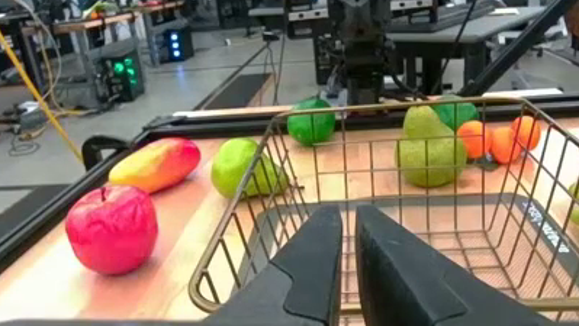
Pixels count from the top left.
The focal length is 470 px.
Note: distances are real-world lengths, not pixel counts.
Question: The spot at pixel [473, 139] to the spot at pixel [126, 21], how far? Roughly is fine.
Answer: Measured in 3D, the distance from the spot at pixel [473, 139] to the spot at pixel [126, 21] is 5.0 meters.

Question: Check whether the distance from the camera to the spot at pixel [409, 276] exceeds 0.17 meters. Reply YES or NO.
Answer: NO

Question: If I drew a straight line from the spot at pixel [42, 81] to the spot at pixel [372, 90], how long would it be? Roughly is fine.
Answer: The direct distance between the spot at pixel [42, 81] and the spot at pixel [372, 90] works out to 4.4 meters.

